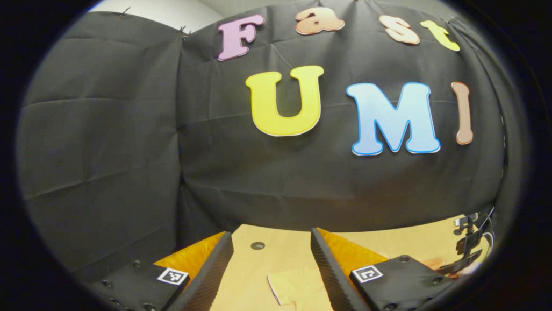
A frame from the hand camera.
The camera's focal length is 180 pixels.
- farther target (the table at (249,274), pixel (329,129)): pixel (329,129)
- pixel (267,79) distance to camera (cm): 79.3
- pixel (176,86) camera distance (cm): 99.9
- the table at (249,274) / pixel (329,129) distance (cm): 69.6
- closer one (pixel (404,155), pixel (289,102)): pixel (404,155)
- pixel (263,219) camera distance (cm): 79.3
